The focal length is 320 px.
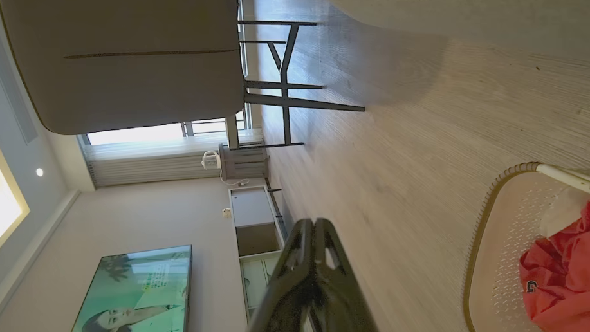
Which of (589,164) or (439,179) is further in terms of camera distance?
(439,179)

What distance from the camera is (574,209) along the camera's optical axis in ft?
1.199

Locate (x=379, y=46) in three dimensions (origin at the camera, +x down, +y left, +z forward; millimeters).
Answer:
(-360, -255, 942)

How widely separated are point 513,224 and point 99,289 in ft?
9.502

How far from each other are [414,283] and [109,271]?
8.554 ft

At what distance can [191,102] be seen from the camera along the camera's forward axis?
0.951 meters

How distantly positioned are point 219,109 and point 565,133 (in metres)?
0.855

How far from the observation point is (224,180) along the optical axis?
364.5 centimetres

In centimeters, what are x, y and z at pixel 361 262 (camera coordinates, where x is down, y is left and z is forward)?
(39.7, -27.3, 127.6)

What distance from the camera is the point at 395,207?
3.120ft

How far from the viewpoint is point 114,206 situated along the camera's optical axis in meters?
3.483

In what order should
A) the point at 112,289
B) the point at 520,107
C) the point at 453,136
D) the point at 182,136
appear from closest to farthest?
the point at 520,107
the point at 453,136
the point at 112,289
the point at 182,136

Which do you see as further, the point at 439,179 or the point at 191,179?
the point at 191,179

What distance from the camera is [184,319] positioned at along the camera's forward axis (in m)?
2.201

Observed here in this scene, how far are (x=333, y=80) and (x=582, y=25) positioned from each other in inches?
49.95

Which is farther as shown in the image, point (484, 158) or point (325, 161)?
point (325, 161)

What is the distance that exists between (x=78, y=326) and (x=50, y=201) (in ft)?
5.843

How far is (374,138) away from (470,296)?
66.0 cm

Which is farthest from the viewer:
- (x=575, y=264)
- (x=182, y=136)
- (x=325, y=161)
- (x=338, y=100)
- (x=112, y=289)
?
(x=182, y=136)

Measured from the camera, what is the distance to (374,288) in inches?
46.17

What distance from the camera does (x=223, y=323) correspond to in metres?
2.217

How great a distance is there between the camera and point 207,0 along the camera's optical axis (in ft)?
2.836

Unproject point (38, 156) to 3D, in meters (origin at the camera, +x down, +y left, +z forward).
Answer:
(-0.102, 2.622, 3.312)
